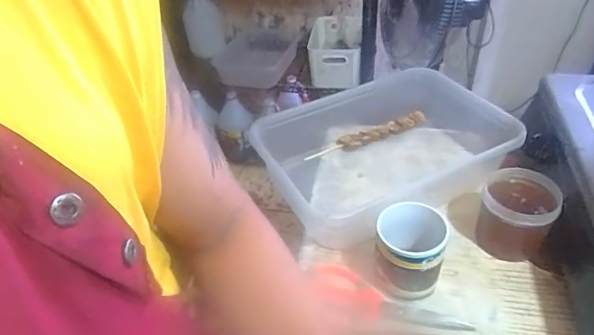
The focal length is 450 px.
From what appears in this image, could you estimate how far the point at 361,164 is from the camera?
0.741 metres

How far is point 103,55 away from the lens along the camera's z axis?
0.204m

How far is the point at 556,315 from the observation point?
51.9 cm

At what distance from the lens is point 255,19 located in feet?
6.918

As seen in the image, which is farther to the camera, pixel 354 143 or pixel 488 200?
pixel 354 143

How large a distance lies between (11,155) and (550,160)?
2.208 ft

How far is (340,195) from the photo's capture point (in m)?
0.696

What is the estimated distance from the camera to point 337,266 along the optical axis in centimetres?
59.7

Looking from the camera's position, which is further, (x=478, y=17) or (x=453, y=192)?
(x=478, y=17)

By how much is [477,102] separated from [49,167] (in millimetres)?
698

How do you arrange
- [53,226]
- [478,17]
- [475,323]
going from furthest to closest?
[478,17], [475,323], [53,226]

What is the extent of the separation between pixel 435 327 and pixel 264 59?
1.479 meters

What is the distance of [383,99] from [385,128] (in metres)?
0.118

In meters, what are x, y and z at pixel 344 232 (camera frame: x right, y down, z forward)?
(0.065, 0.089, 0.612)

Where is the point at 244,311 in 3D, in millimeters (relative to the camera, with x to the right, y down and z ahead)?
(-42, 116, 360)

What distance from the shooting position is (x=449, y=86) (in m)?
0.775

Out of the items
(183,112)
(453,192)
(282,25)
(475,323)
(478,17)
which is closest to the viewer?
(183,112)

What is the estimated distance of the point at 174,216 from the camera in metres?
0.333

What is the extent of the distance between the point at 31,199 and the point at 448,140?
2.353 feet

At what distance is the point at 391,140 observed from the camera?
0.790m

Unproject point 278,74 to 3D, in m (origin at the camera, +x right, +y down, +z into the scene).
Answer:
(-0.074, -0.366, 1.768)

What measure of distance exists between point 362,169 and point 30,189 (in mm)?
603

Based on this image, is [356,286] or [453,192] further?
[453,192]
